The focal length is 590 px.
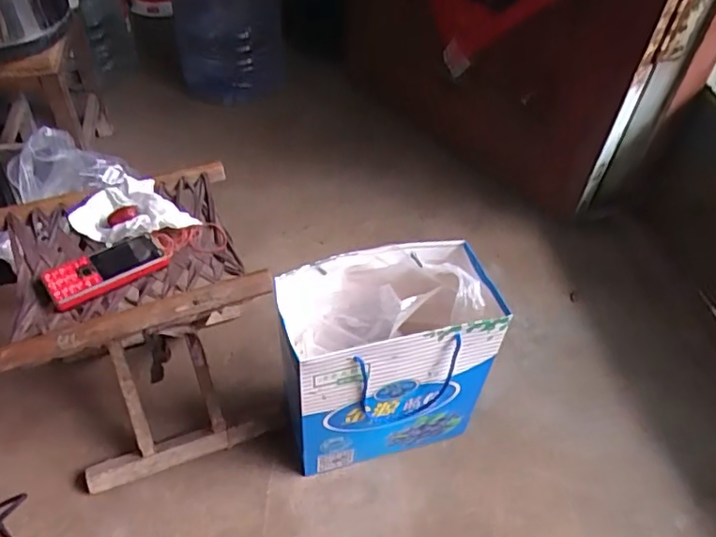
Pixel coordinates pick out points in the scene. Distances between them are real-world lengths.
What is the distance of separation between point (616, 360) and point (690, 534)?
0.27 m

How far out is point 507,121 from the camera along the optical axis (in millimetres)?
1146

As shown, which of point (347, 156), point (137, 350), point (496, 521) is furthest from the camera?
point (347, 156)

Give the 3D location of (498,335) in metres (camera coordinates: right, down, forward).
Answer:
(0.156, 0.075, 0.669)

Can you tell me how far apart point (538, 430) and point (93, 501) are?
2.045 feet

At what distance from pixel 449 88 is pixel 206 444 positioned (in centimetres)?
84.3

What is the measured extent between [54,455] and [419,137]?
3.296ft

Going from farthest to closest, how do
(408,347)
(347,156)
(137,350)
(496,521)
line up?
(347,156)
(137,350)
(496,521)
(408,347)

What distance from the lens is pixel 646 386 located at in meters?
0.93

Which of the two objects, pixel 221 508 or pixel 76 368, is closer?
pixel 221 508

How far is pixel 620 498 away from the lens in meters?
0.80

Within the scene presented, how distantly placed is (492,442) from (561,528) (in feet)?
0.45

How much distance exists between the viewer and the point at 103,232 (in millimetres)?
685

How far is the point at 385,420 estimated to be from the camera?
2.424ft

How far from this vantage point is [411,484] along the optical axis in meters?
0.81

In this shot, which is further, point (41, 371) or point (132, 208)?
point (41, 371)

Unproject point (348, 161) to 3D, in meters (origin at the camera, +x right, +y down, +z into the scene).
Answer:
(-0.024, -0.258, 1.434)

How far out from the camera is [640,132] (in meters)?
1.01

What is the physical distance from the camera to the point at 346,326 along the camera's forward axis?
63.5 centimetres

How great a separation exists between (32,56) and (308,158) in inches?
26.46

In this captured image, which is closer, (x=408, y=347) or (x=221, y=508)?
(x=408, y=347)

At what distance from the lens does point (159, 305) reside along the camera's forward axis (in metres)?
0.60

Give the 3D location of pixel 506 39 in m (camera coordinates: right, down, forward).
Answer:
(0.252, -0.391, 1.029)
